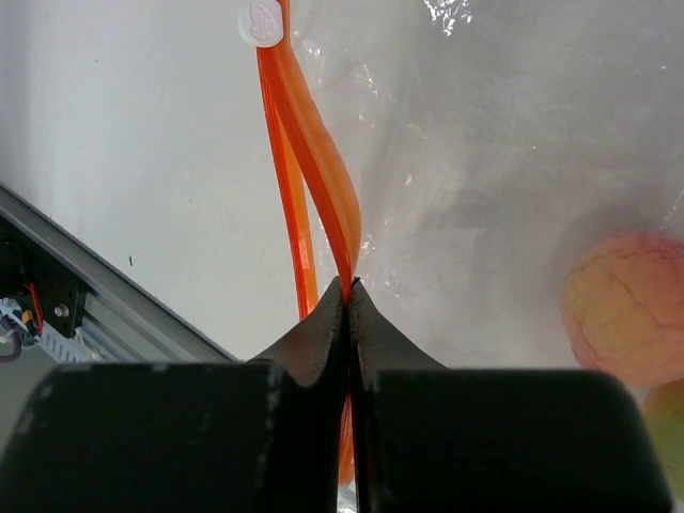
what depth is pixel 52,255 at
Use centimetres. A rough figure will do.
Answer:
The depth is 41 cm.
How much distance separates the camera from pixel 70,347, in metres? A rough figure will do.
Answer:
Close to 0.45 m.
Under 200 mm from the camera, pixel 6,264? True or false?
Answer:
false
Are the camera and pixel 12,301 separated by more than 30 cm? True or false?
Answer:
true
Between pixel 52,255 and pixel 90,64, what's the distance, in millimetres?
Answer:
Roughly 191 mm in a straight line.
